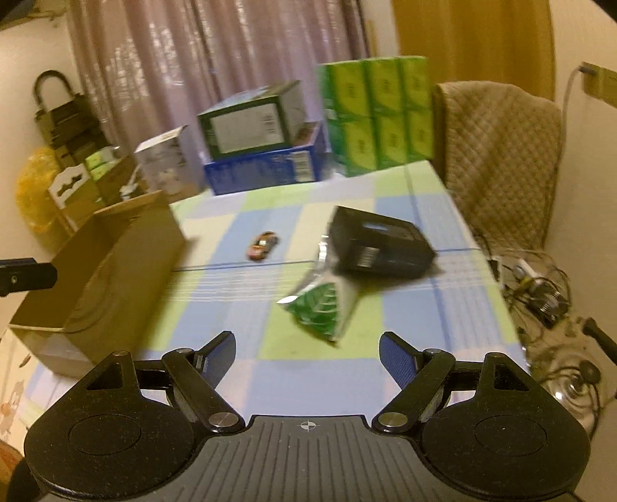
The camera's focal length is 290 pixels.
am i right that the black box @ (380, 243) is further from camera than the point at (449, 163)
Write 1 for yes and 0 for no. 0
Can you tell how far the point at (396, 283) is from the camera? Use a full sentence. The distance between the lens and the point at (396, 283) is 38 centimeters.
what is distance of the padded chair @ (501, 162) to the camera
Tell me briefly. The depth of the padded chair @ (501, 162) is 64 centimeters.
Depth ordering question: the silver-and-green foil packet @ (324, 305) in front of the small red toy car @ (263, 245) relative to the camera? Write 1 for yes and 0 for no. 1
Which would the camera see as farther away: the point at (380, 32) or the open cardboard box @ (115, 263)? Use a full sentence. Between the point at (380, 32) and the open cardboard box @ (115, 263), the object deeper in the scene is the point at (380, 32).
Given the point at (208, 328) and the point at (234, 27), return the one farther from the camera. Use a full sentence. Ranking the point at (208, 328) and the point at (234, 27) by depth, the farther comes out as the point at (234, 27).
